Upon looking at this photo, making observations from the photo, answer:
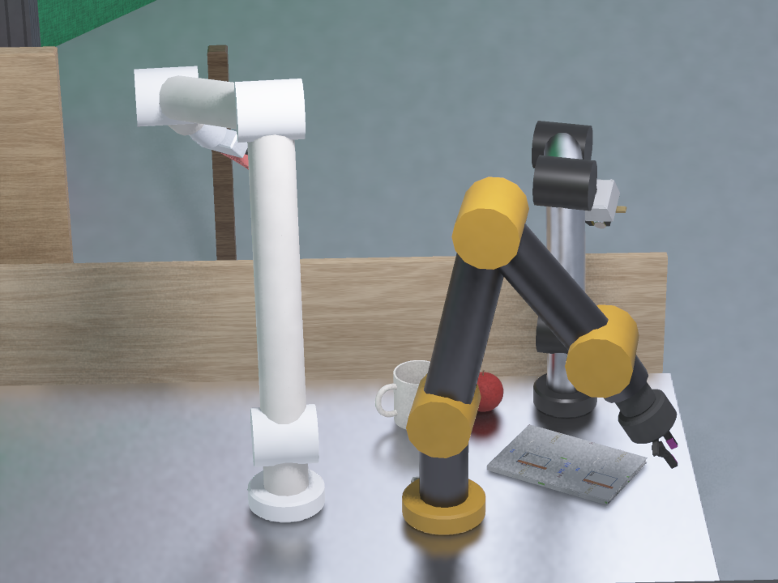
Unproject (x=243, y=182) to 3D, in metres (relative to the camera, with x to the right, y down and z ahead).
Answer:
(-0.385, -0.288, 6.759)

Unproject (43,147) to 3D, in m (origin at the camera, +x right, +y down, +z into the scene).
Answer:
(-0.645, -0.269, 4.774)

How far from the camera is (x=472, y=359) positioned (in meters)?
3.801

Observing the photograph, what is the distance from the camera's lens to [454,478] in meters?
3.900

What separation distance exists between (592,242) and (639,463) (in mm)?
2384

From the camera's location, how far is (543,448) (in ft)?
13.526

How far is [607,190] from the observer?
4.337 m

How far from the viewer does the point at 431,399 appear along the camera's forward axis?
12.546 ft

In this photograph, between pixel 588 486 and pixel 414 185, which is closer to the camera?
pixel 588 486

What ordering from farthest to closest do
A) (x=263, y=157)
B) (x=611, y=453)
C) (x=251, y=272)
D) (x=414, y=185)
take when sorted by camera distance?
1. (x=414, y=185)
2. (x=251, y=272)
3. (x=611, y=453)
4. (x=263, y=157)

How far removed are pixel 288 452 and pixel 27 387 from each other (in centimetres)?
63.3

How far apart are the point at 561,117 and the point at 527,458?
3.121 meters

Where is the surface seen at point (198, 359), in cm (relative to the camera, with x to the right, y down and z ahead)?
(-33.6, 12.1, 452.0)

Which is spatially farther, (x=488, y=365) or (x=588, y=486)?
(x=488, y=365)

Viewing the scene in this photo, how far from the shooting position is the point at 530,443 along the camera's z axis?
13.571 ft

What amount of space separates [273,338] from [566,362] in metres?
0.458

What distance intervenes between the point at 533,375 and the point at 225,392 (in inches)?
22.98

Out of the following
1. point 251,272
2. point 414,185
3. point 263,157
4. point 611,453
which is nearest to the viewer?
point 263,157

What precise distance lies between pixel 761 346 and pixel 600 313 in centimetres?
226.9

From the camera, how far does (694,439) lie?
557.4cm

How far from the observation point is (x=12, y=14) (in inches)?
267.59

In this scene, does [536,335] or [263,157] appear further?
[536,335]

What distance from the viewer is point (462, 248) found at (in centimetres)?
369.0
